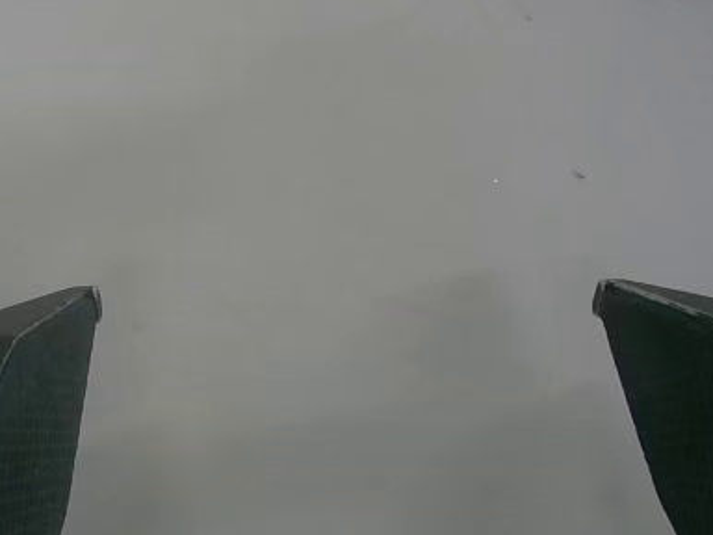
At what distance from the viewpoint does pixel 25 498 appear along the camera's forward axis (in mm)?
70

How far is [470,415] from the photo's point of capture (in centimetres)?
11.6

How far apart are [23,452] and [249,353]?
0.186 feet

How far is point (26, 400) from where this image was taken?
71mm

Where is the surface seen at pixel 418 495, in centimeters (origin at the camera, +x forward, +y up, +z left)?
(11.1, -3.4, -0.9)

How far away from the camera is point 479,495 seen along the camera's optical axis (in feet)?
0.356

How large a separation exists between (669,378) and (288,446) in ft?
0.186

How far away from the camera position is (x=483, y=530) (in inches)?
4.14

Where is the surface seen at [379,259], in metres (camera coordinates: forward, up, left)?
(0.130, 0.001, -0.004)

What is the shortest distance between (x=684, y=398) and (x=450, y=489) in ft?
0.123

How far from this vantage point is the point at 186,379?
0.122m

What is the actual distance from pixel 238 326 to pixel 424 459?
0.038 m

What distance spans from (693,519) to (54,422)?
0.072 m

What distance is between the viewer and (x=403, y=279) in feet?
0.421

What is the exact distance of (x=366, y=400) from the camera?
12.0 cm

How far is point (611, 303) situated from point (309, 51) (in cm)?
8.0

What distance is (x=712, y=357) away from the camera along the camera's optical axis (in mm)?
81

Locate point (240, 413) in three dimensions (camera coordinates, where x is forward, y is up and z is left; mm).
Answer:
(120, -24, 19)
